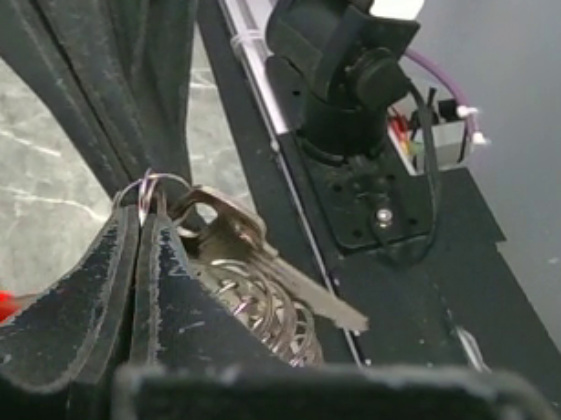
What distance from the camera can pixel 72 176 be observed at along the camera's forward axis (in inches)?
21.40

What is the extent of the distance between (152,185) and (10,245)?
0.39 metres

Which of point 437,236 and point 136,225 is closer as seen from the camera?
point 136,225

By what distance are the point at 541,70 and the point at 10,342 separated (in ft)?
1.99

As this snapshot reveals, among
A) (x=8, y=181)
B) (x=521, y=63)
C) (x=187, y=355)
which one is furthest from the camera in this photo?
(x=521, y=63)

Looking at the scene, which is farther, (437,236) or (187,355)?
(437,236)

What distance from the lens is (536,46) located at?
0.64 metres

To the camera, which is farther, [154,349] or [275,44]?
[275,44]

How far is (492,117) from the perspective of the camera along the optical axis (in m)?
0.58

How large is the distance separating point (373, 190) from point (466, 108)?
118mm

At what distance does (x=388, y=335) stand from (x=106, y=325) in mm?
404

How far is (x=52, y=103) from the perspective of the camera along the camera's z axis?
157mm

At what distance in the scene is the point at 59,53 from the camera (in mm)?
155

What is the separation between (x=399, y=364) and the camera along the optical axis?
46.6cm

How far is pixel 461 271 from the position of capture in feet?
1.65

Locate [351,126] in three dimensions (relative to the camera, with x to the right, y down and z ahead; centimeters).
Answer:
(4.9, -5.9, 51.3)

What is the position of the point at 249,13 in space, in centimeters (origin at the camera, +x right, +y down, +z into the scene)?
(-2.9, -18.3, 65.7)

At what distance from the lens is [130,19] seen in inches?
6.92

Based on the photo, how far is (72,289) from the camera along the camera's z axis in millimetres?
98

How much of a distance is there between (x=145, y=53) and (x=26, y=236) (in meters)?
0.37

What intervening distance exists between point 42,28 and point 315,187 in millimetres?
388

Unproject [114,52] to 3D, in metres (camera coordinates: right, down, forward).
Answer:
(-0.038, -0.036, 0.157)

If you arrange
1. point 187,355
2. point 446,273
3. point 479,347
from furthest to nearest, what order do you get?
point 446,273 → point 479,347 → point 187,355
